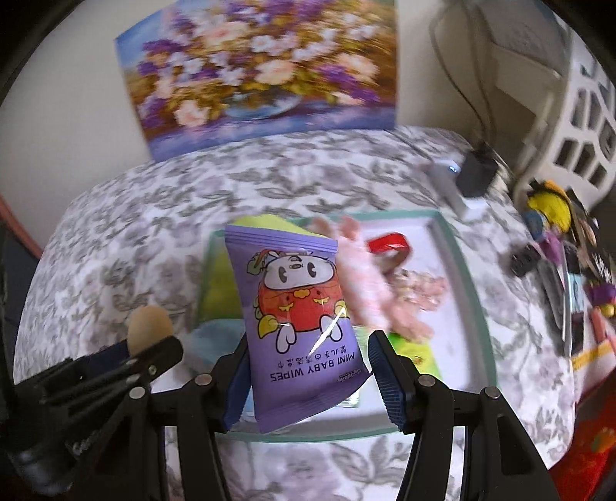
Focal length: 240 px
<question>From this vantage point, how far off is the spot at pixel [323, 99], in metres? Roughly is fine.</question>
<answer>0.38 m</answer>
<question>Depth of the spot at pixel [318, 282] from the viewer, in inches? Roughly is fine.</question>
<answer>4 in</answer>
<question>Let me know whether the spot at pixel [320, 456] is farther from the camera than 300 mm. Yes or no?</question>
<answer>no</answer>
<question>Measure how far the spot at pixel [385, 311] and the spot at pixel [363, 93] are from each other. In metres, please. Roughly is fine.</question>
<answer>0.43 m</answer>
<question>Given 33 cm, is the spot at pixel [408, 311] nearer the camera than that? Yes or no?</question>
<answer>yes</answer>
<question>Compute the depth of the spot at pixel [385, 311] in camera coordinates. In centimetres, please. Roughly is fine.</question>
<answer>19 cm</answer>
